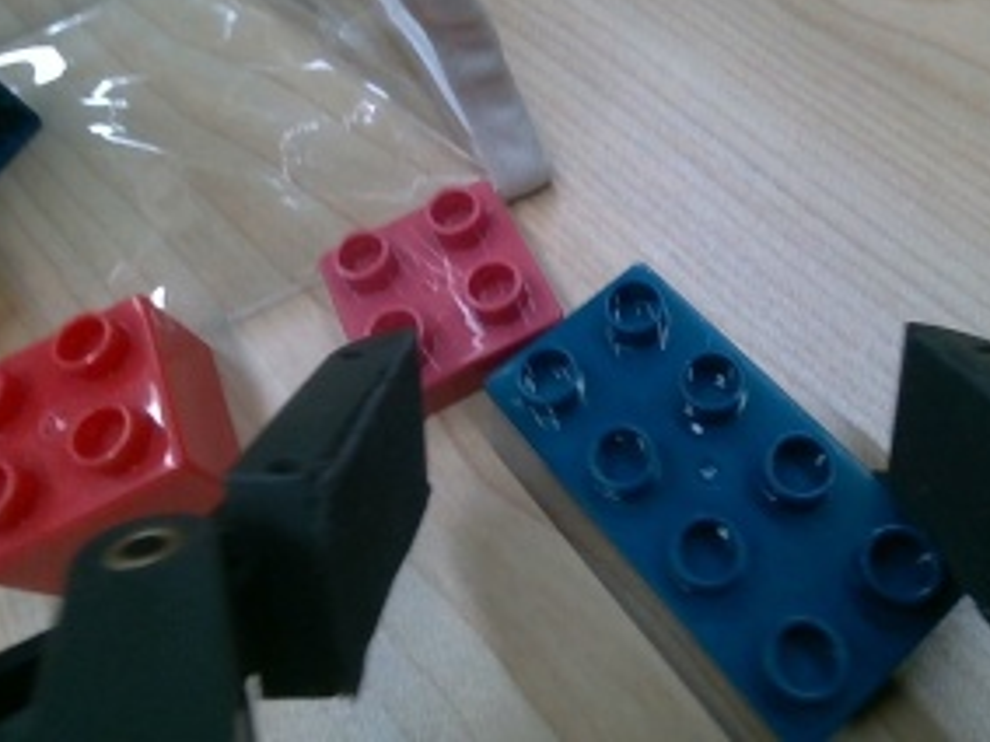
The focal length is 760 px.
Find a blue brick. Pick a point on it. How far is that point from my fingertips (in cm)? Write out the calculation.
Where the fingertips would meet: at (653, 366), depth ≈ 11.2 cm
Blue brick: at (736, 505), depth ≈ 9.9 cm
Forward = object depth − fingertip depth = 9.9 − 11.2 = -1.3 cm
Right of the fingertips ≈ 1.0 cm
Down from the fingertips ≈ 1.7 cm
Distance = √(forward² + right² + down²) = √((-1.3)² + 1.0² + 1.7²) = 2.4 cm
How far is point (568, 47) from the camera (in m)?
0.15
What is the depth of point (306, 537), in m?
0.06
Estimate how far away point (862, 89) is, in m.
0.14
